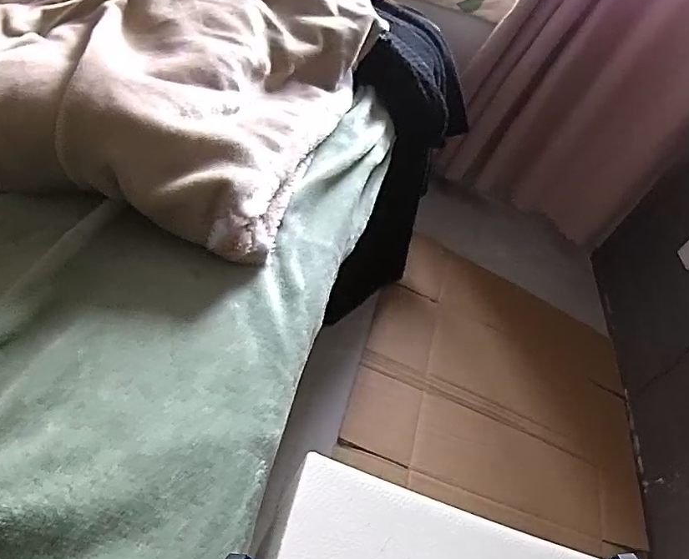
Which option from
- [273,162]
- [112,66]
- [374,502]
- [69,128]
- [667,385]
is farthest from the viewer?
[667,385]

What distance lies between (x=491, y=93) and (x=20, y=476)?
4.686ft

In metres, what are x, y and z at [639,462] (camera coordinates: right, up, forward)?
(0.663, -0.387, 0.964)

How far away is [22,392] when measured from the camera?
0.204 m

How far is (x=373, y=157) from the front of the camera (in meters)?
0.546

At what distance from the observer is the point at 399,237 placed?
3.176 feet

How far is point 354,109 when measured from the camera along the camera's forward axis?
56.3 cm

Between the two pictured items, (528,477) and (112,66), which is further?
(528,477)

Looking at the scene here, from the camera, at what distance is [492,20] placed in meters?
1.336

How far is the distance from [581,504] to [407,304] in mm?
547

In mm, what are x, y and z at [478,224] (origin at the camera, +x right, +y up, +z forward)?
(386, 170, 1483)

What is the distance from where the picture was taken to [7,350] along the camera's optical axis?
0.216m

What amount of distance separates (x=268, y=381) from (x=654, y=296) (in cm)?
127.8

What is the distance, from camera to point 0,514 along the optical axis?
158mm

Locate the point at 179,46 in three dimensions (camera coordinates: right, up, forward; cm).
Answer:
(-13.6, 19.6, 37.5)

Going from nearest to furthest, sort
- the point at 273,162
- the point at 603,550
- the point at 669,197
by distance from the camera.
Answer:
the point at 273,162, the point at 603,550, the point at 669,197

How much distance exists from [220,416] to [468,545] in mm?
139

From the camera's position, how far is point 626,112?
128.2cm

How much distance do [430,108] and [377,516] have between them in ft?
1.925

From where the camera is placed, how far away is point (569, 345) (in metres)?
1.208

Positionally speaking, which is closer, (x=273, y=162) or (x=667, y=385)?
(x=273, y=162)

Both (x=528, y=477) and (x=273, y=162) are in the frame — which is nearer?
(x=273, y=162)

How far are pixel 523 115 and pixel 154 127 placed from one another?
1.300m
